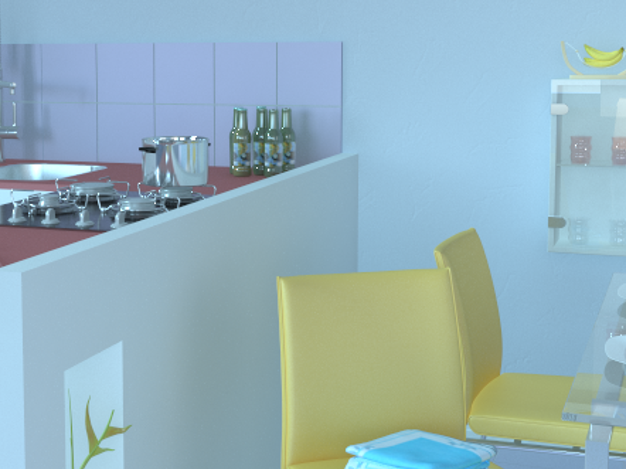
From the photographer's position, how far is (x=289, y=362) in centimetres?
230

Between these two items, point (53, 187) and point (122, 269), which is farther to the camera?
point (53, 187)

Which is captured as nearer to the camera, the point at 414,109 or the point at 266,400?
the point at 266,400

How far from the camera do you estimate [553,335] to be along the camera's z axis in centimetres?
359

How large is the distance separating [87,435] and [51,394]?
0.31 meters

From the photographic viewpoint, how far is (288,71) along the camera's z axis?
144 inches

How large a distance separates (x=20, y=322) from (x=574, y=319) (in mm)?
2095

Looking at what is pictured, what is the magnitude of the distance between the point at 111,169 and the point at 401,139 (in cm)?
85

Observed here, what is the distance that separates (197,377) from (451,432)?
0.50 metres

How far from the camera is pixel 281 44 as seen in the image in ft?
12.0

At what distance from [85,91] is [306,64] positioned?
722mm

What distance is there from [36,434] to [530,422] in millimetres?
1115

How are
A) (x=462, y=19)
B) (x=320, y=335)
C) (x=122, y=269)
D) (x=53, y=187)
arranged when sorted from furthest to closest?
(x=462, y=19) → (x=53, y=187) → (x=320, y=335) → (x=122, y=269)

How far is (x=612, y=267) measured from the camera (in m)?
3.52

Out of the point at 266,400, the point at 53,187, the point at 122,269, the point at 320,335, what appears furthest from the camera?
the point at 53,187

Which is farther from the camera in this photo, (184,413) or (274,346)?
(274,346)

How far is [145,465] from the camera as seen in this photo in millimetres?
2274

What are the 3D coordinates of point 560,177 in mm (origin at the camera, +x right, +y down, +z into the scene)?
(634, -149, 3359)

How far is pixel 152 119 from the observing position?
12.5 feet

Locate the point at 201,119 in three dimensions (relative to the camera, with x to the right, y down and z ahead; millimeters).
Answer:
(-334, -345, 3767)

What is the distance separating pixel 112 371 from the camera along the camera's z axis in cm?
216

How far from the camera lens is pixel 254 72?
3.70m

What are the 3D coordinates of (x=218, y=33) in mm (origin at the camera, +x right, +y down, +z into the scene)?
(-280, -601, 3727)
